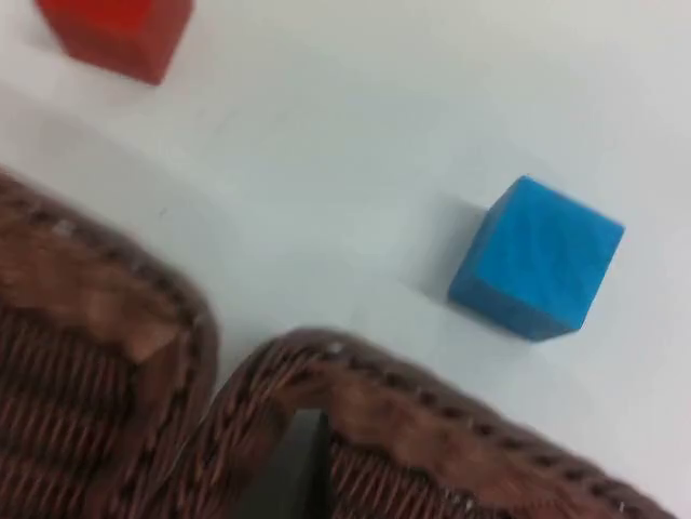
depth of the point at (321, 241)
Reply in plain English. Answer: Roughly 31.3 centimeters.
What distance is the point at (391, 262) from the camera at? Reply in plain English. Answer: The camera is 31.3 centimeters from the point at (391, 262).
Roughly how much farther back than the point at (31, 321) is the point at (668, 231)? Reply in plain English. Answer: By about 4.4 centimeters.
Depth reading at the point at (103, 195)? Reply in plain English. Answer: Its depth is about 31.2 centimeters.
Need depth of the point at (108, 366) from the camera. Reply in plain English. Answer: It's about 28.0 centimeters away.
